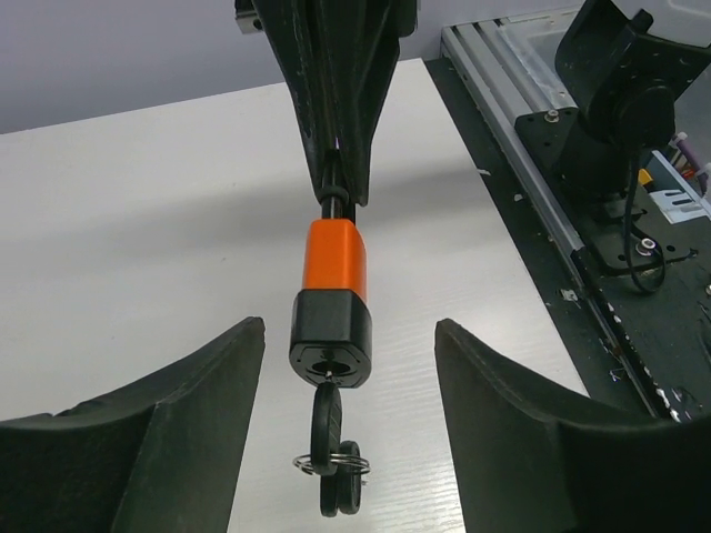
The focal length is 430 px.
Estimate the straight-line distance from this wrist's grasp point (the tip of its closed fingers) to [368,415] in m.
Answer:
0.165

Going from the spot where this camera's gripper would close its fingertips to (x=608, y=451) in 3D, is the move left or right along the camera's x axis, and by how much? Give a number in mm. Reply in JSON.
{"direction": "right", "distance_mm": 32}

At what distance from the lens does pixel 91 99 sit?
56.3cm

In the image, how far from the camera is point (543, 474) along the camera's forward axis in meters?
0.065

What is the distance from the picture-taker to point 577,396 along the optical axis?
0.276ft

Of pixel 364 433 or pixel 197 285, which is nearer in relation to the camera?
pixel 364 433

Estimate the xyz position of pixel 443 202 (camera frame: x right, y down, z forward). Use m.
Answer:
(0.079, -0.064, 0.399)

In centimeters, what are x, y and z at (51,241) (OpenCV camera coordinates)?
(-29.8, -3.0, 41.5)

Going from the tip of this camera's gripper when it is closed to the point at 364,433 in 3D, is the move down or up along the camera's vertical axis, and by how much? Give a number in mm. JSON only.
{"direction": "down", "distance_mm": 89}

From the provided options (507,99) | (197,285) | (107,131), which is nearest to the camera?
(197,285)

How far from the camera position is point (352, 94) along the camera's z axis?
0.143 metres

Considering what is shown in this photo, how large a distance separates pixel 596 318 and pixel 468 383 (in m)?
0.282

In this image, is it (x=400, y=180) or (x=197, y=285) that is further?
(x=400, y=180)

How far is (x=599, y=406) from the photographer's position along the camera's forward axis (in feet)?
0.255

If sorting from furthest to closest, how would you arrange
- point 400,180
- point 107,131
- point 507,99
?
point 107,131
point 507,99
point 400,180

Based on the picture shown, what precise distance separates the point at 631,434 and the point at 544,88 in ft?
1.700

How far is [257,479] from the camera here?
0.277m

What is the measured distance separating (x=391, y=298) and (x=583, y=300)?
15.7 centimetres

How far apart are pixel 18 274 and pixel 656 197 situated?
1.917 ft

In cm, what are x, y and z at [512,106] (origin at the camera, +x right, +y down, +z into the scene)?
(16.9, -18.2, 46.8)

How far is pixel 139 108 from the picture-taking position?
58.1 cm

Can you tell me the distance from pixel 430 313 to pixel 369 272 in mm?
62

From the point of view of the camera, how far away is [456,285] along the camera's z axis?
1.139 ft

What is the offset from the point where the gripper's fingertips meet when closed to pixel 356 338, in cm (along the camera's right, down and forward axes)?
(0.3, -0.1, -3.6)

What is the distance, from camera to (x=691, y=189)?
1.256ft

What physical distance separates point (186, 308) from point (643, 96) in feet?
1.196
